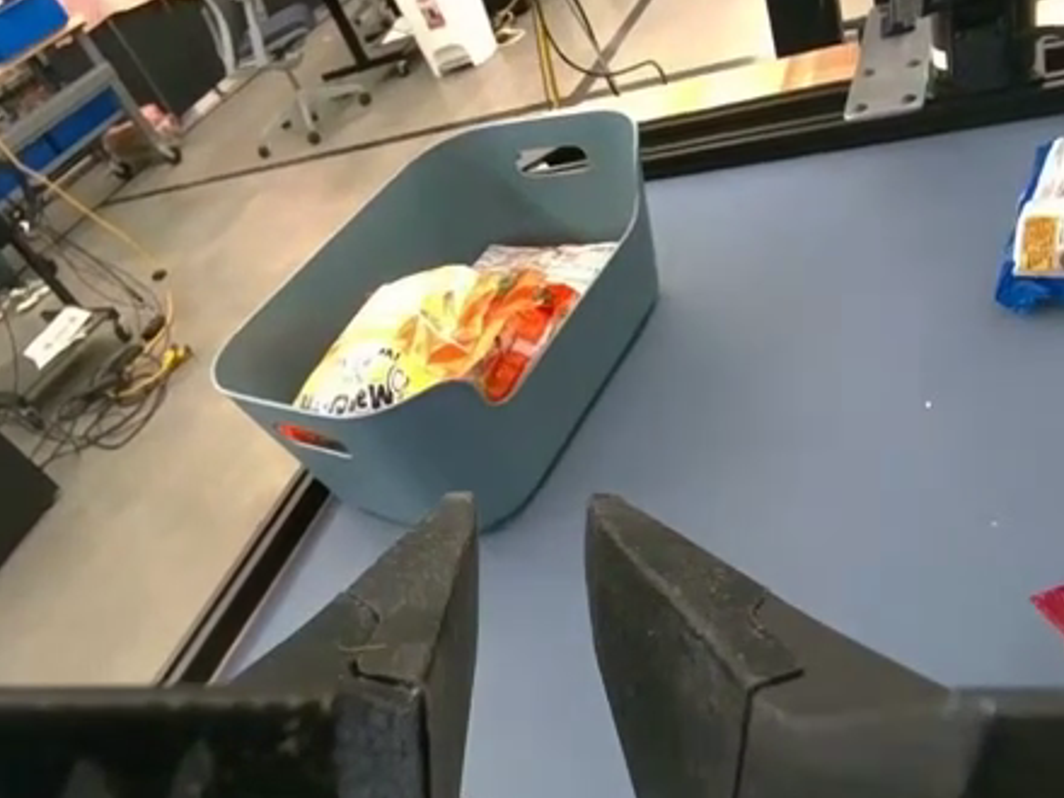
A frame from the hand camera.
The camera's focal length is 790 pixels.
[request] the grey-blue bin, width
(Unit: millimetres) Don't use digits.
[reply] two hundred seventy-two millimetres
